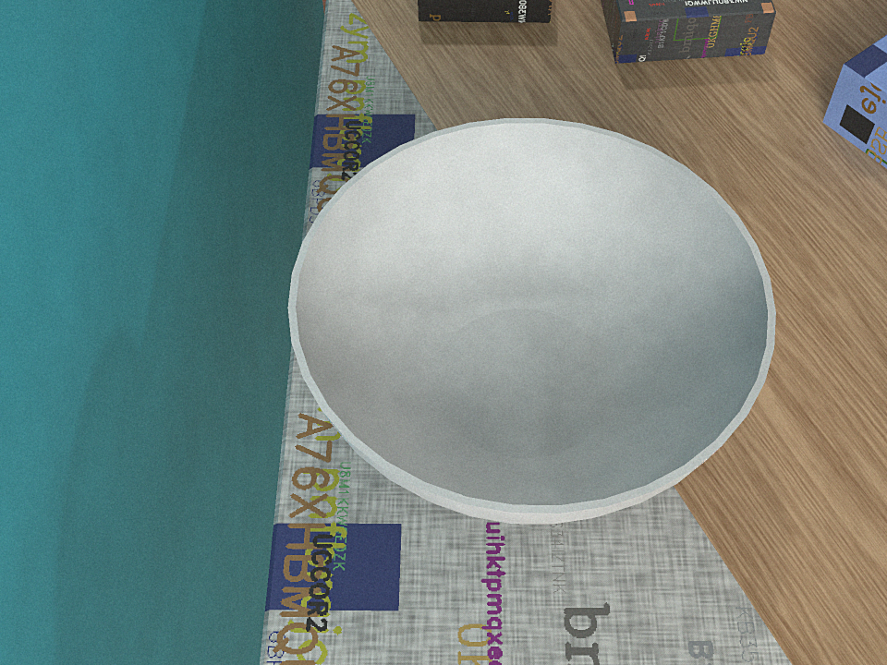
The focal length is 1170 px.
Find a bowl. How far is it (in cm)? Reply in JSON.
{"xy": [531, 319], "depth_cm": 52.3}
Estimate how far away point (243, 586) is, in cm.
88.9
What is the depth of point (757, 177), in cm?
57.4
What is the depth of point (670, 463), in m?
0.45
